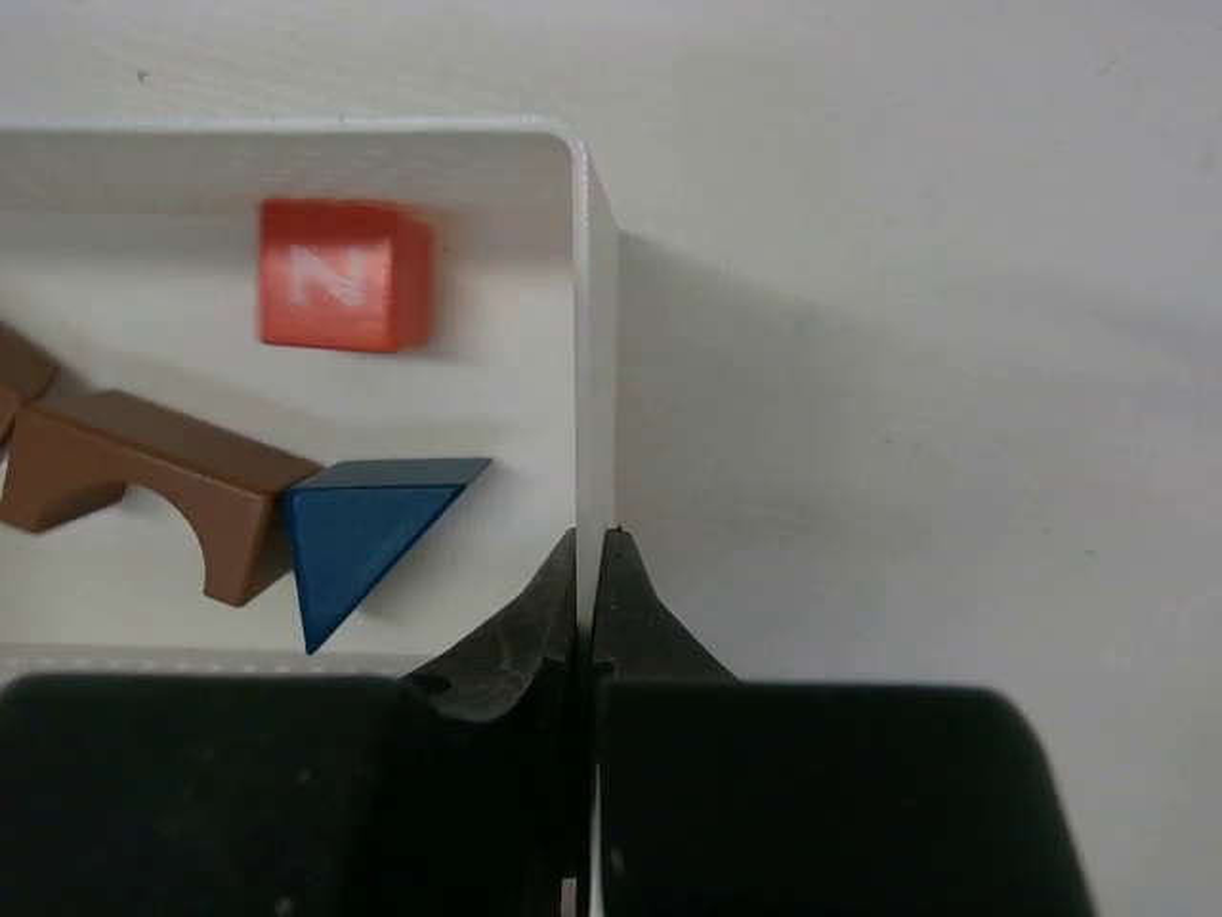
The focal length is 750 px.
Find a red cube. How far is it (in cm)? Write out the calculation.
Location: (346, 266)
Endpoints: (261, 274), (431, 278)
Span in pixels = √((431 − 261)² + (278 − 274)²) = 170 px
True span ≈ 4.0 cm
Depth = focal length × true span ÷ span in pixels = 750 × 4.0 ÷ 170 = 17.6 cm
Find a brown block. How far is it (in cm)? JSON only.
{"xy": [83, 447], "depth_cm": 17.1}
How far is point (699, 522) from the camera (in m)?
0.216
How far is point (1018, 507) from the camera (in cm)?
22.0
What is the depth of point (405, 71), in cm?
19.5
